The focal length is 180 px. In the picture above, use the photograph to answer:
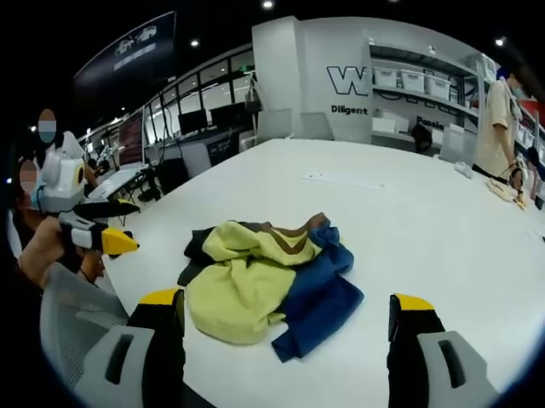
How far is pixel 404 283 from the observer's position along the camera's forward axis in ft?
0.703

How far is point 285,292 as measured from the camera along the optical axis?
0.212 m

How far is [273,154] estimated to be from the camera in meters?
0.833

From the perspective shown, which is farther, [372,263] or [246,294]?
[372,263]

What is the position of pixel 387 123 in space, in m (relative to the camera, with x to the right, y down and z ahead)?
(1.176, -1.002, 1.578)

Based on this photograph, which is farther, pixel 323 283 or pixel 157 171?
pixel 157 171

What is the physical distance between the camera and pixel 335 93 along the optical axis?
2090 millimetres

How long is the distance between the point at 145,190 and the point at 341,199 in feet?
11.668

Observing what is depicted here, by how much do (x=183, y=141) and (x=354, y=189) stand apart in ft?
8.180

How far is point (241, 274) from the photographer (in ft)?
0.822

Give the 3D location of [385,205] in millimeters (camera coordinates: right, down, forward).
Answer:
(255, -19, 395)

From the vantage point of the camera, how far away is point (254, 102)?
221.7 cm

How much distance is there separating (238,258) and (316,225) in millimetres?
135

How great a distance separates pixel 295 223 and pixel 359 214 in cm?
14.7

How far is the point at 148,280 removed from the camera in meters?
0.255

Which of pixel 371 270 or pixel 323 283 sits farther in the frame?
pixel 371 270

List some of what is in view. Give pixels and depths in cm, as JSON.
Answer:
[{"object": "thin strip", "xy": [345, 181], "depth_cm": 51.9}]

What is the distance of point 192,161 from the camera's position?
2102 mm
